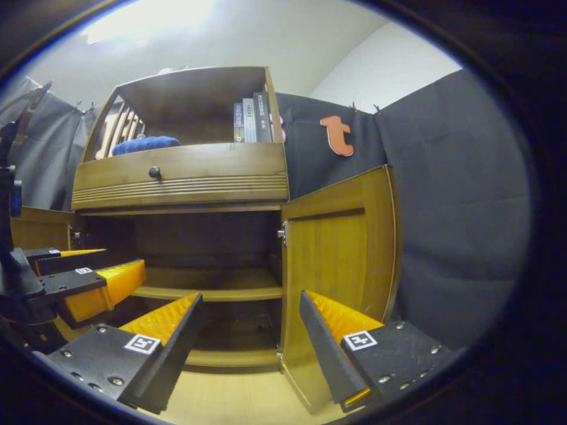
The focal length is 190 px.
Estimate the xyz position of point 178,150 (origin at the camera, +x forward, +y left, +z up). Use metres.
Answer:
(0.342, 0.222, 0.158)

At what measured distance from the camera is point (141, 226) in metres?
0.572

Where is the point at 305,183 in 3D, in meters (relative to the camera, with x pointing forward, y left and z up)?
(0.863, -0.103, 0.150)

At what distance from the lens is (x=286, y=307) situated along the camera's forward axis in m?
0.342

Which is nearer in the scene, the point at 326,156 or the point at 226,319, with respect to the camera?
the point at 226,319

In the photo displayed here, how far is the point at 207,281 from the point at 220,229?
26.4 cm

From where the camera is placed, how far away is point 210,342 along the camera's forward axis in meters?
0.478

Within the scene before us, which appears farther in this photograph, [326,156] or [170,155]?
[326,156]

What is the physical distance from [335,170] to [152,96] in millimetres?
892

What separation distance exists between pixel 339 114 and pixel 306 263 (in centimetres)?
107.6

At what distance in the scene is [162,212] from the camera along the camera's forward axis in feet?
1.065

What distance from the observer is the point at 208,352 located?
1.359 ft

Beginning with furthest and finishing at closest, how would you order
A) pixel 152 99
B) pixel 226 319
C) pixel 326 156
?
pixel 326 156 → pixel 226 319 → pixel 152 99

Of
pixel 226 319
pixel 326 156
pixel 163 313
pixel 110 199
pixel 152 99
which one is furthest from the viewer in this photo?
pixel 326 156

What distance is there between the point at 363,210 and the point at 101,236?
62.9cm

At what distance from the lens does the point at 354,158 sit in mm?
927

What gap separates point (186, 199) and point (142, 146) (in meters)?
0.226

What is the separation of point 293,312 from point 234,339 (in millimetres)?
396

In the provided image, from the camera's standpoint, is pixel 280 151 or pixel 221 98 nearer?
pixel 280 151

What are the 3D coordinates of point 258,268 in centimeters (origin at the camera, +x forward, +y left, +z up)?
(59.0, 7.8, -21.1)

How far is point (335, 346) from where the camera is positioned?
69 millimetres

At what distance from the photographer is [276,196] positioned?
36.8cm

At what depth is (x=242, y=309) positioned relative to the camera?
673 millimetres
